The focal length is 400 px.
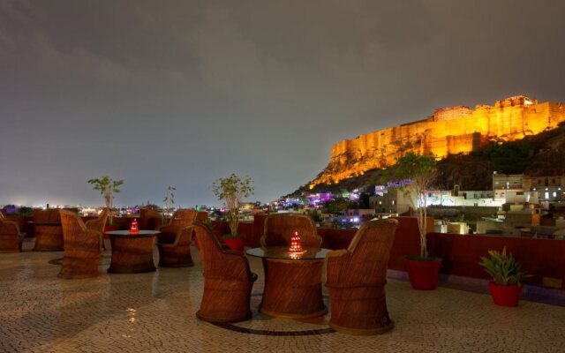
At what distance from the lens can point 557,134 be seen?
5950 cm

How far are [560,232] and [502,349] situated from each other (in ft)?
19.8

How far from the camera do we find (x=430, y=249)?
6293 millimetres

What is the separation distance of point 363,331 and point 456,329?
0.92 meters

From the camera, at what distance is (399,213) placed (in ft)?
135

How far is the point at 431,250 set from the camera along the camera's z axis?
628 centimetres

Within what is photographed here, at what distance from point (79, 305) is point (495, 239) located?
525 cm

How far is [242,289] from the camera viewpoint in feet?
13.1

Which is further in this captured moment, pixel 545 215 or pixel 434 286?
pixel 545 215

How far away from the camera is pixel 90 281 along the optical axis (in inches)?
231

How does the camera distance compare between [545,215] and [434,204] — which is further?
[434,204]

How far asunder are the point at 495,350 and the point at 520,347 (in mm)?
261

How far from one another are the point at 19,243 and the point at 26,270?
3.16 m

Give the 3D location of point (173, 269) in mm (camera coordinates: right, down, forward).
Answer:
(-1934, 1652, 7145)

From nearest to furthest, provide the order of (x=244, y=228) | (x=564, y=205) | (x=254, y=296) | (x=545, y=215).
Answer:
1. (x=254, y=296)
2. (x=244, y=228)
3. (x=545, y=215)
4. (x=564, y=205)

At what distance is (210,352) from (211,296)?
36.1 inches

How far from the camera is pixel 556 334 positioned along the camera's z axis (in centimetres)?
361

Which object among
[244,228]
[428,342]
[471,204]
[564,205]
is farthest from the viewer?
[471,204]

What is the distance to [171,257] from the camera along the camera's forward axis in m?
7.39

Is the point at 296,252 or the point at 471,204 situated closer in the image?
the point at 296,252

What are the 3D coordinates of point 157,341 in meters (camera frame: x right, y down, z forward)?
(-1.02, 1.34, 3.28)

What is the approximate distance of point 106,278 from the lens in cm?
614

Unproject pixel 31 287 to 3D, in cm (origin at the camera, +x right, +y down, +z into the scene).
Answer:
(-332, 146, 532)
